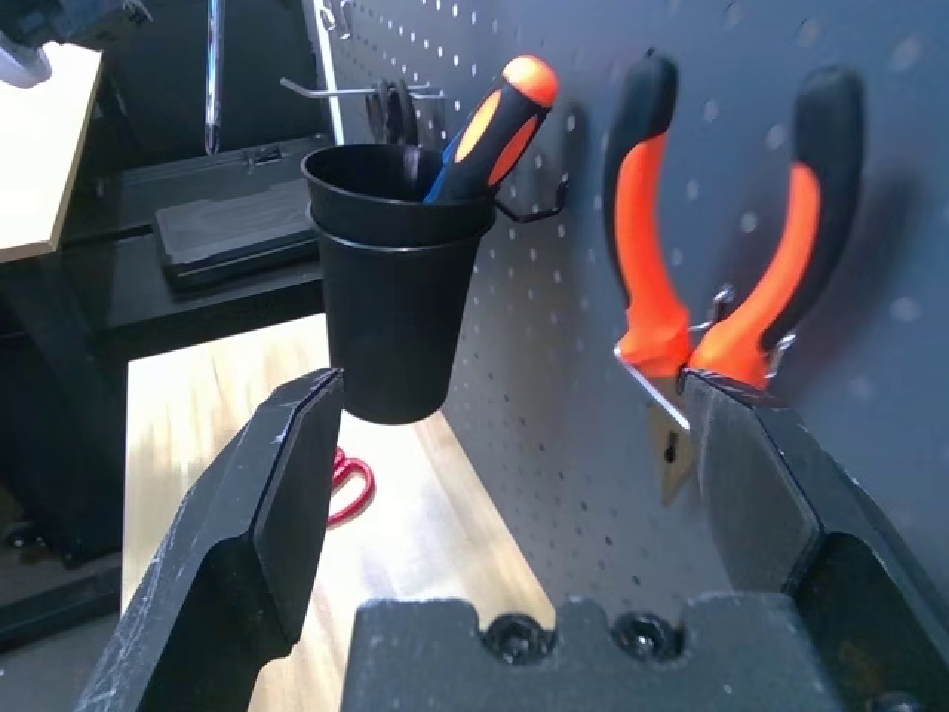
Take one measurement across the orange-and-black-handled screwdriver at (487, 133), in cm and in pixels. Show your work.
Actual span: about 2.4 cm
Edges: (468, 119), (519, 156)
Span in pixels = sqrt((519 - 468)^2 + (156 - 119)^2) = 63 px
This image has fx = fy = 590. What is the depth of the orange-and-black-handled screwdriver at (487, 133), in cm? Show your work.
Distance from the camera = focal length * actual span / span in pixels = 590 * 2.4 / 63 = 22.5 cm
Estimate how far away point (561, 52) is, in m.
0.235
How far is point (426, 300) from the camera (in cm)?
25.1
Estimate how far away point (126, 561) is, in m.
0.456
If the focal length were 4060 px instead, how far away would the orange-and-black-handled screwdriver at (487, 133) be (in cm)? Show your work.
Distance from the camera = focal length * actual span / span in pixels = 4060 * 2.4 / 63 = 154.7 cm
